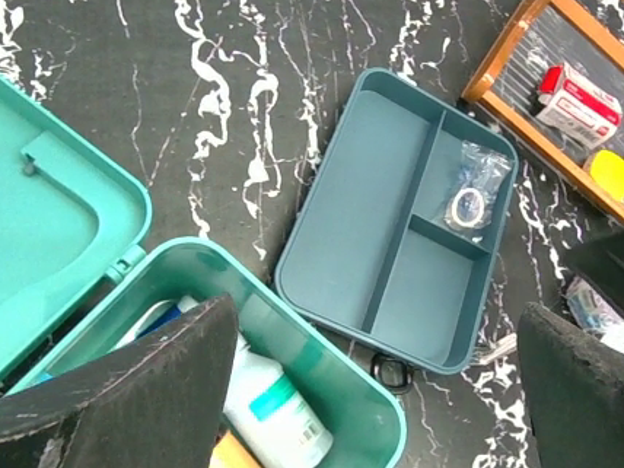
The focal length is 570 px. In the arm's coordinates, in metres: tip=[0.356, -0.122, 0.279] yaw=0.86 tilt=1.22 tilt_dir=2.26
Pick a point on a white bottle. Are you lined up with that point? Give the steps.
White bottle: pixel (268, 413)
Where the gripper would land if it went straight down: (214, 382)
Gap right in the image ≈ 0.027 m
Gap up in the image ≈ -0.020 m
Image right, in the arm's axes = (cos(yaw), sin(yaw)) = (cos(0.86), sin(0.86)) = (0.652, 0.758)
Image up, in the arm's axes = (-sin(yaw), cos(yaw)) = (-0.758, 0.652)
Move = gap right × image right + gap up × image up = 0.027 × (0.652, 0.758) + (-0.020) × (-0.758, 0.652) = (0.033, 0.007) m
New position = tip + move = (0.356, -0.122) + (0.033, 0.007) = (0.389, -0.115) m
Distance to move = √(0.033² + 0.007²) = 0.034 m
Lined up (within 0.02 m)? 0.034 ≥ 0.02, so no
